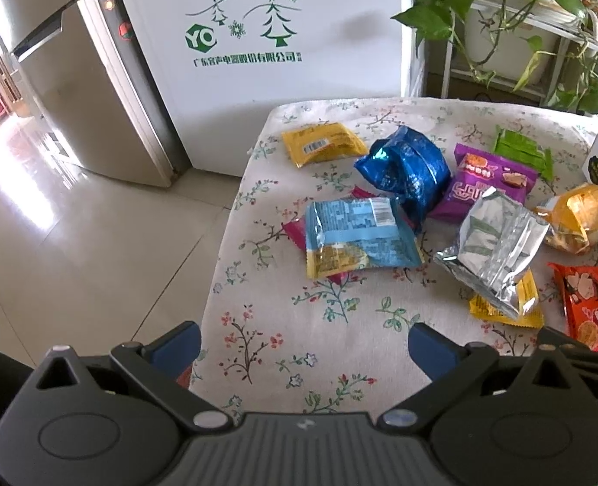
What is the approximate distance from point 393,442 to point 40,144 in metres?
2.119

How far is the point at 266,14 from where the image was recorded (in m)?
0.381

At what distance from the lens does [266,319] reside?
0.236 meters

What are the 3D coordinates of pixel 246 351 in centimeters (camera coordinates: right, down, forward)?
(-3.8, 7.9, 22.4)

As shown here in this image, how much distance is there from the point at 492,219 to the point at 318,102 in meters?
0.318

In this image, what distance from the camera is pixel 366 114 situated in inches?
15.44

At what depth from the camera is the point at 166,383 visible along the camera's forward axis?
2.89 inches

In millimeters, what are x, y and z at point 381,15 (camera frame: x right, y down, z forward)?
(103, -290, 326)

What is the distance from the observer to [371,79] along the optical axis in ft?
1.357

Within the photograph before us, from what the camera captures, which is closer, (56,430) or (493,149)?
(56,430)

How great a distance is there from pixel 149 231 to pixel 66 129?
512 millimetres

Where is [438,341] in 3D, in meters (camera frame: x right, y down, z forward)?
(0.051, 0.036, 0.107)

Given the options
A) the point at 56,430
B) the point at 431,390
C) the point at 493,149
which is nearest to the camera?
the point at 56,430

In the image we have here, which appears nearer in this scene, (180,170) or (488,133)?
(488,133)

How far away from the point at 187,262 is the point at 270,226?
422mm

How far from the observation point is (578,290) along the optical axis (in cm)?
17.6

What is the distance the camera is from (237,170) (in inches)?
28.56

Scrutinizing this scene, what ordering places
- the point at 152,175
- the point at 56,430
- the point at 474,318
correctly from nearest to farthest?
the point at 56,430 → the point at 474,318 → the point at 152,175

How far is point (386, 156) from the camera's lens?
24.8 centimetres

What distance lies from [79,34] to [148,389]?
28.15 inches

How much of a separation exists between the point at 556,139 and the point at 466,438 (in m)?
0.469

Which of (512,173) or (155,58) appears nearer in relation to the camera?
(512,173)

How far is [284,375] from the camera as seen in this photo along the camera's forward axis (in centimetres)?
21.0
